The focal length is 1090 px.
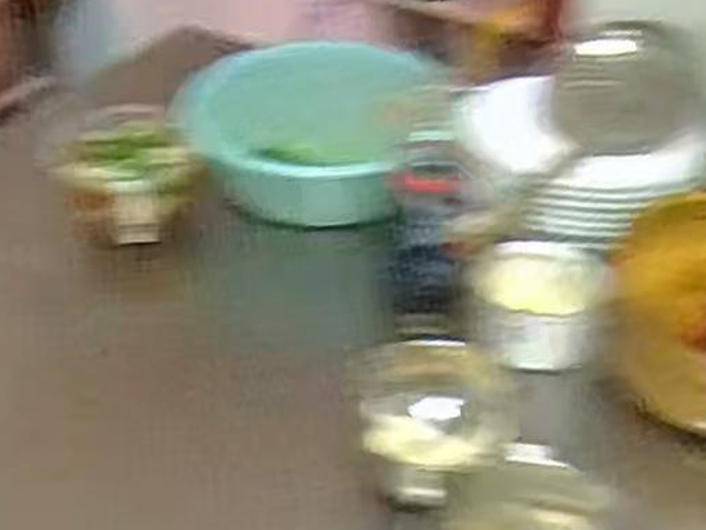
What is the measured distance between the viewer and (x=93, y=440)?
3.711 feet

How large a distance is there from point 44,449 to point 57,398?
2.13 inches

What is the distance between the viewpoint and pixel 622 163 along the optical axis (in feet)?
3.250

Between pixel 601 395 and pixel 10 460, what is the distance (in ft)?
2.034

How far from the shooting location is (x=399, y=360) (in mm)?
802

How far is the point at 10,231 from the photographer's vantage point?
112.6 cm

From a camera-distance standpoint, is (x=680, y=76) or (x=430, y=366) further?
(x=680, y=76)

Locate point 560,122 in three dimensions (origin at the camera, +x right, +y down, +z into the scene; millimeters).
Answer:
(204, -140, 1071)

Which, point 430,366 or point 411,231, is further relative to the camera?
point 411,231

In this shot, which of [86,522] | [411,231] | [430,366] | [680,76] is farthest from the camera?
[86,522]

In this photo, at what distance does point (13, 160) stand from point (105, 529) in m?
0.394

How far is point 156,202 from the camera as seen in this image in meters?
1.045

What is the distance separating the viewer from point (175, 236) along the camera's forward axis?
1.064 metres

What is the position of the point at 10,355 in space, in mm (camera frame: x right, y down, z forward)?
(-359, 95, 1130)

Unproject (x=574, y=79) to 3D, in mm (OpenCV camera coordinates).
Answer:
(214, -179, 1053)

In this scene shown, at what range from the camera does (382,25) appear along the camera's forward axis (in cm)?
239.0

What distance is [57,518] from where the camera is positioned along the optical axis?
1.124 metres

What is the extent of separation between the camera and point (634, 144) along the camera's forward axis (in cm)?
103.6

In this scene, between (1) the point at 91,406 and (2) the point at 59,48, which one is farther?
(2) the point at 59,48

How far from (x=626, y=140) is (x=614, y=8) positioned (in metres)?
0.160

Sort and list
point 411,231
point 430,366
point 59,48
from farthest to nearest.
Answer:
point 59,48
point 411,231
point 430,366

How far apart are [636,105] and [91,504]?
678 mm

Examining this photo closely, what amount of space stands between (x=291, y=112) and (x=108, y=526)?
473mm
